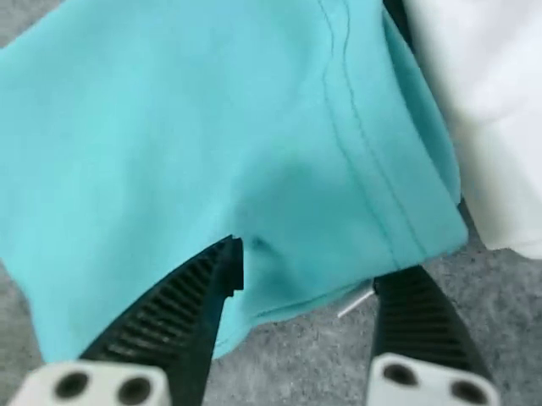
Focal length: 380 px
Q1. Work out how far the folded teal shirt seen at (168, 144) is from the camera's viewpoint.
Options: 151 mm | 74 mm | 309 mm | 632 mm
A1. 151 mm

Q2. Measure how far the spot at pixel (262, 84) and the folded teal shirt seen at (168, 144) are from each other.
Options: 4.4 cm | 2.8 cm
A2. 4.4 cm

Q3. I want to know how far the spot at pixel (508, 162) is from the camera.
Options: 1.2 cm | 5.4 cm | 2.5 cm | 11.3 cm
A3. 11.3 cm

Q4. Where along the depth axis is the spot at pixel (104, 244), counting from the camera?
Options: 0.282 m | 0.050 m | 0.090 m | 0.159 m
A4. 0.159 m

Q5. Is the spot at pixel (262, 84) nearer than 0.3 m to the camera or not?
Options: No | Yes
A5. Yes

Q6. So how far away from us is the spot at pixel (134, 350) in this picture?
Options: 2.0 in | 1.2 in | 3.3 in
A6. 3.3 in

